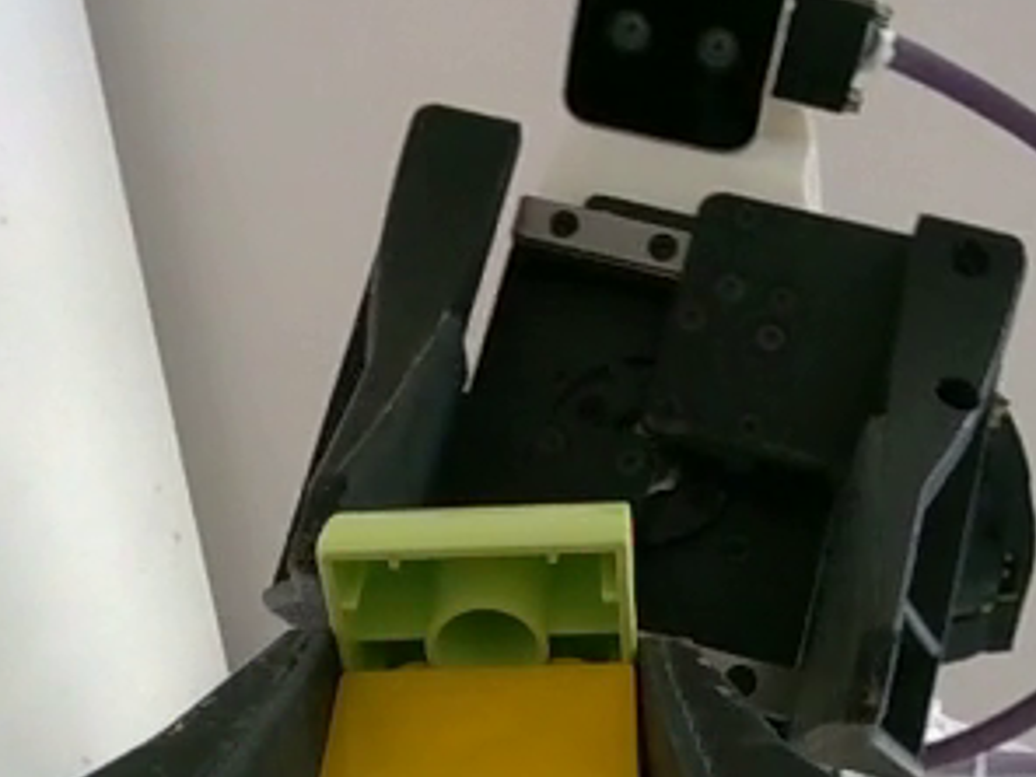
> camera to the light green lego located at column 432, row 586 distance pls
Roughly is fine.
15 cm
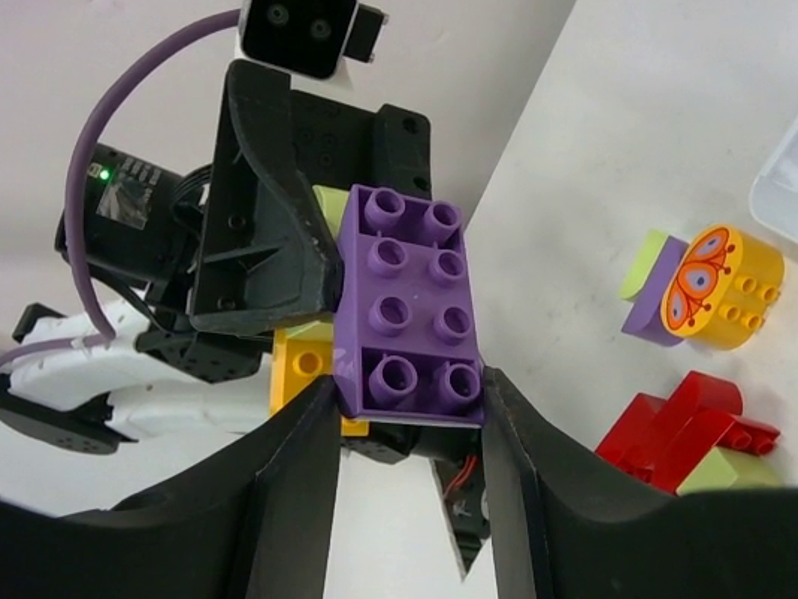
> camera to the yellow lego located at column 722, row 293 distance pls
Roughly is fine.
29 cm
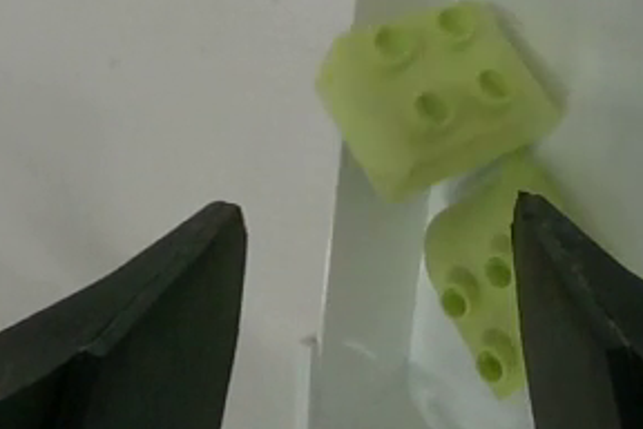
> camera to the small green brick located at column 432, row 94 distance pls
Roughly is fine.
19 cm
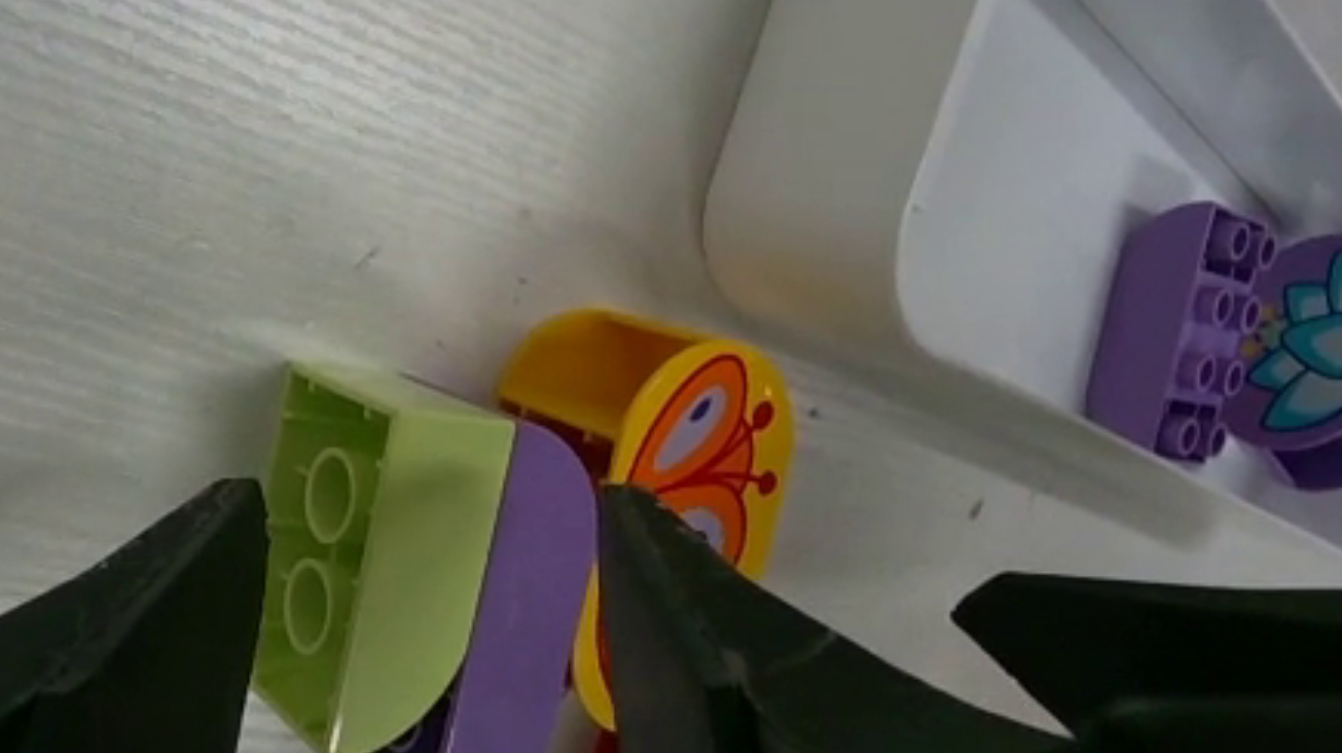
> camera to the purple lego located at column 1183, row 310 distance pls
Roughly is fine.
28 cm
